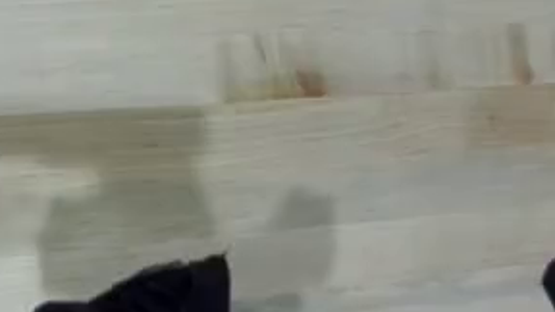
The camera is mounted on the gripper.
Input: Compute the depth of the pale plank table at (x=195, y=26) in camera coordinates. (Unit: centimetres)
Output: About 48.2 cm from the camera.
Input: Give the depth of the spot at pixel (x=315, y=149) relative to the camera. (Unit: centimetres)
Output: Estimated at 50.4 cm.
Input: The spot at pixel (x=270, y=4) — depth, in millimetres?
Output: Looks like 497 mm.
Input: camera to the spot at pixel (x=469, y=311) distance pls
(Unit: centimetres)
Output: Approximately 53.4 cm.
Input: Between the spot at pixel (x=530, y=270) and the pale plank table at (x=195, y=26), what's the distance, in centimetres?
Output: Around 31.3 cm, point to point.
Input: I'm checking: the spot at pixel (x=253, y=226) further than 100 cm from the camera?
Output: No.
